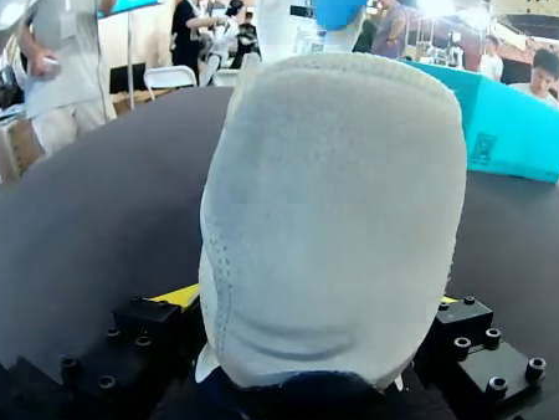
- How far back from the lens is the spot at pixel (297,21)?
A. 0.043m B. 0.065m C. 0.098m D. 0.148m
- D
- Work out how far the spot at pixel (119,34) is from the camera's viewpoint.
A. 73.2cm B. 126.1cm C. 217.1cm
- C
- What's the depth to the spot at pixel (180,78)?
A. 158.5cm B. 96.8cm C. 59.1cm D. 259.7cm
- A
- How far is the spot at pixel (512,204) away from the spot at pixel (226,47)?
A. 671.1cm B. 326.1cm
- B
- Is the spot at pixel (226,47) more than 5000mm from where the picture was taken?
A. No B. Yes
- A
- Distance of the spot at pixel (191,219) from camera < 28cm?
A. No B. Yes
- B
